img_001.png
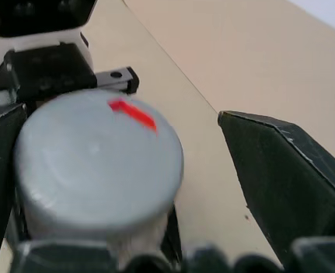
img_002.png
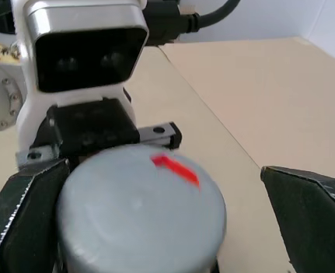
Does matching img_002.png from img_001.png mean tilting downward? No.
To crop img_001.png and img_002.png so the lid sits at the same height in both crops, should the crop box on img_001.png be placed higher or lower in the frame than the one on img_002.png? Higher.
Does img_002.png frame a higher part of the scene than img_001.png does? Yes.
